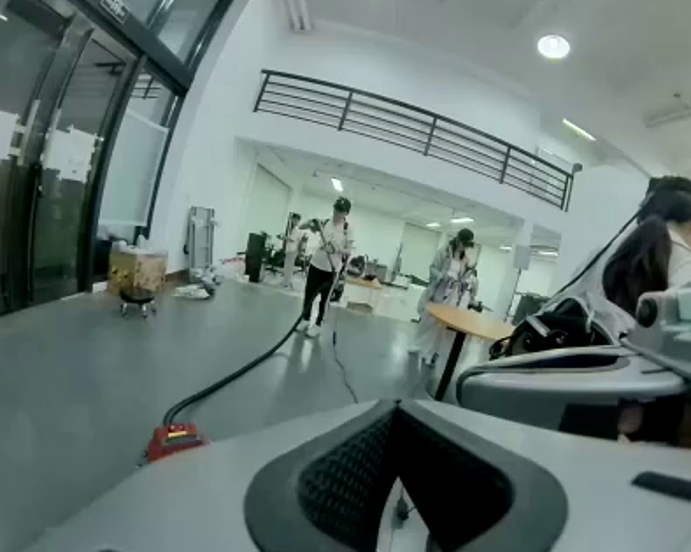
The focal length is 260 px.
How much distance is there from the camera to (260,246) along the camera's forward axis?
5821 millimetres

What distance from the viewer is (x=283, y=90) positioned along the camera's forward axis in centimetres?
422.1

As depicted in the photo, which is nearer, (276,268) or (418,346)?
(418,346)

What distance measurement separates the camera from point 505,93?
4.096 meters

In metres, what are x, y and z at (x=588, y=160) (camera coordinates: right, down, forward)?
(6.206, -3.141, 4.828)

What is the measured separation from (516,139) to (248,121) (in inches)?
198.71

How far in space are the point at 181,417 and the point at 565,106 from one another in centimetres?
747.9

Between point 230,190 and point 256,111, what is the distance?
1.482m

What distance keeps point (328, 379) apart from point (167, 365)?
129.4 cm

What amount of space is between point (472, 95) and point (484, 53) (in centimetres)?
88.0

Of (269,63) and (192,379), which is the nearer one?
(192,379)

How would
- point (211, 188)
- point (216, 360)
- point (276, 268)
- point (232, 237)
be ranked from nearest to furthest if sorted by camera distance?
point (216, 360) < point (211, 188) < point (232, 237) < point (276, 268)

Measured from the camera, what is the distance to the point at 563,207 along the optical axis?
14.003 ft

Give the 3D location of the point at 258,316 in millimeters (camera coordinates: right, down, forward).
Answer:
(-1103, 504, 3334)

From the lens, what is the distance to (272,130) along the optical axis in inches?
166.41

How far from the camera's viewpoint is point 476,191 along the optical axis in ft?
13.909

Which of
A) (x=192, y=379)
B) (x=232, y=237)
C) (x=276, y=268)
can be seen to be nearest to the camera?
(x=192, y=379)

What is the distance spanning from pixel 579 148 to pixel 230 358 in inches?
323.32

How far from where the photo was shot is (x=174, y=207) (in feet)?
10.742

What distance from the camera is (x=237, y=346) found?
2443mm

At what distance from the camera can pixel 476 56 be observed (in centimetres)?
378.2

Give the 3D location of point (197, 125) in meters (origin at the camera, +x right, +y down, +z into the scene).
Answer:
(-2.020, -1.965, 3.122)

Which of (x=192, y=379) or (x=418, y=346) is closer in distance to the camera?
(x=192, y=379)
